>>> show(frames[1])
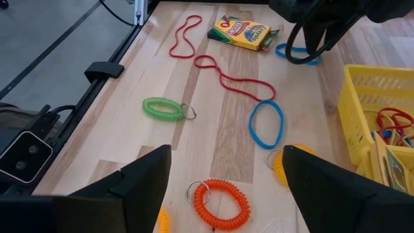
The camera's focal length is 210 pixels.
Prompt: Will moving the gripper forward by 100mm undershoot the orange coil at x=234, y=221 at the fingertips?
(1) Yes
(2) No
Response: 2

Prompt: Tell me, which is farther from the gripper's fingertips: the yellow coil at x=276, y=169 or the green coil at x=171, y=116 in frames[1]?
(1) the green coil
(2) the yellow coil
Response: 1

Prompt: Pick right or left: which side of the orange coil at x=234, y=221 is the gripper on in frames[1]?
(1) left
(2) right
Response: 1

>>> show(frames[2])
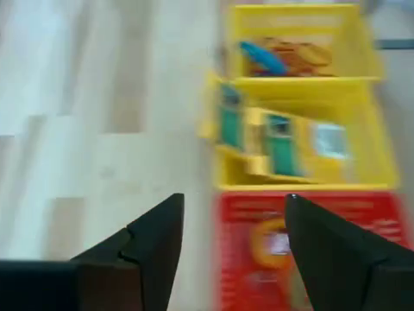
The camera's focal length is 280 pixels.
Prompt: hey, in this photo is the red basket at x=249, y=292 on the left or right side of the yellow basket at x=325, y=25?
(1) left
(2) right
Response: 1

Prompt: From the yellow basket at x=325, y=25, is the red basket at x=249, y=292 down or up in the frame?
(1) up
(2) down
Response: 2

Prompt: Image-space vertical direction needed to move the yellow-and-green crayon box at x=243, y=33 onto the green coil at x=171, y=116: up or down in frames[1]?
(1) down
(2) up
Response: 1

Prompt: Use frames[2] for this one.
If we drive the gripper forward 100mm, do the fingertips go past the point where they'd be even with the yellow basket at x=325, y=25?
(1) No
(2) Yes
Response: 1

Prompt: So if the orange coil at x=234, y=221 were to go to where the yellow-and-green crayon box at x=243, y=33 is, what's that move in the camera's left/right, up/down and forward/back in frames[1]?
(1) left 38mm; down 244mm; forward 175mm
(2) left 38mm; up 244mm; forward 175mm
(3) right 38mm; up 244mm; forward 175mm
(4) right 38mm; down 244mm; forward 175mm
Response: 3

